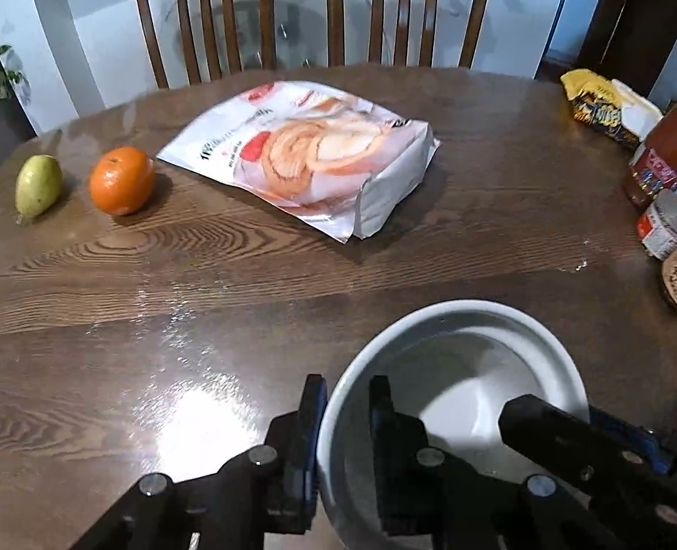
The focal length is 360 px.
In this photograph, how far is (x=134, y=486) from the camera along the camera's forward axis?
0.062m

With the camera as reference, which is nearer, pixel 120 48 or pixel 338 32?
pixel 338 32

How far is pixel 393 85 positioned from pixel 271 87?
14.4 cm

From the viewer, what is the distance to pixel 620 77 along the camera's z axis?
198.2 cm

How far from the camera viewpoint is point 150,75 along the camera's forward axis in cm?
104.3

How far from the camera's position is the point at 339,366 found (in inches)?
8.28

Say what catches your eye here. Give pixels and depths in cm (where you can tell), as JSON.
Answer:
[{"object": "white bowl", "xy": [477, 371], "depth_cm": 11.3}, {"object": "pear", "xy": [37, 185]}, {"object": "round wooden table", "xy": [119, 294], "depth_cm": 23.6}]

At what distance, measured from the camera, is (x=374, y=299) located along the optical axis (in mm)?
234

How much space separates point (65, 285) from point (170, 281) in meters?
0.109

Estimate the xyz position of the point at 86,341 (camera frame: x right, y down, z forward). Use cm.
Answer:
(-18.7, 4.5, 21.5)

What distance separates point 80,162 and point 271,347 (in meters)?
0.335

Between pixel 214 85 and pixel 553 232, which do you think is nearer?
pixel 553 232

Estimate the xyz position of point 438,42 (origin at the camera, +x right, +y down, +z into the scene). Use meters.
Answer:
(0.347, -0.848, 1.069)

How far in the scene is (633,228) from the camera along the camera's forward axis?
0.277 meters

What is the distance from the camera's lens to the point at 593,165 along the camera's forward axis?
325mm

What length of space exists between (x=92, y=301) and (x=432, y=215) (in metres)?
0.275

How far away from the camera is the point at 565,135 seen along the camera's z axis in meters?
0.352
